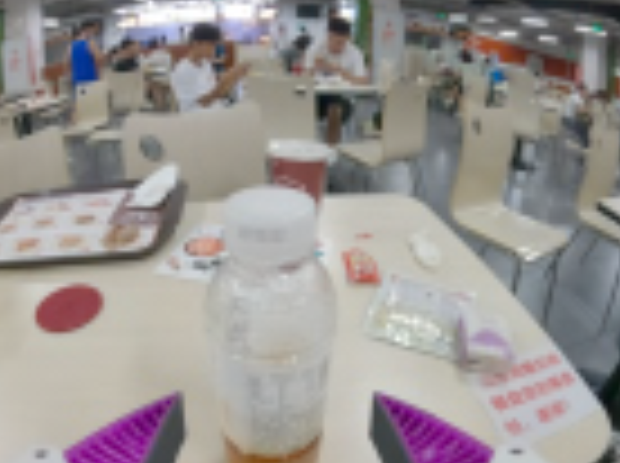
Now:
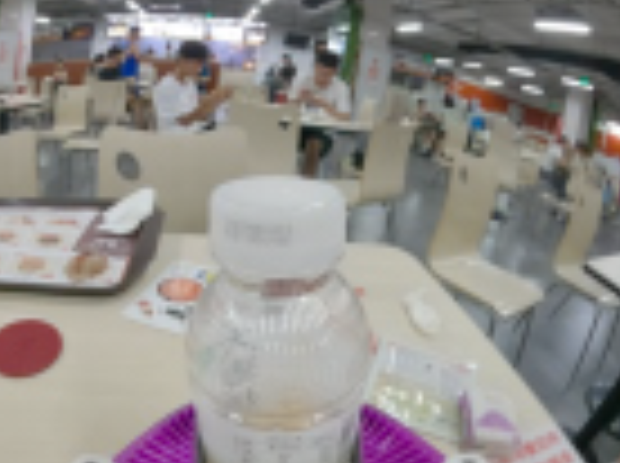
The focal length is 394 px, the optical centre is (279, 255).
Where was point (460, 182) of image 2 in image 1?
[473, 133]
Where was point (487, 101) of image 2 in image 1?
[505, 53]
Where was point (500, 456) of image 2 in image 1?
[496, 372]
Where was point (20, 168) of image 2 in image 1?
[50, 163]
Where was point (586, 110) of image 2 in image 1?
[602, 56]
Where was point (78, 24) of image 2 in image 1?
[87, 22]
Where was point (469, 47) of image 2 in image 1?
[480, 1]
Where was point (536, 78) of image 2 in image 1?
[551, 28]
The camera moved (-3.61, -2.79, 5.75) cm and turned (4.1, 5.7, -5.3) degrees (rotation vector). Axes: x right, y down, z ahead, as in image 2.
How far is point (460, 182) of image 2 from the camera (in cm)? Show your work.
In image 1: (473, 133)
Lens distortion: too large to triangulate
Depth ≈ 134.2 cm
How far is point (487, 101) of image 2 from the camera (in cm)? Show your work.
In image 1: (505, 53)
Lens distortion: too large to triangulate
Depth ≈ 712.3 cm
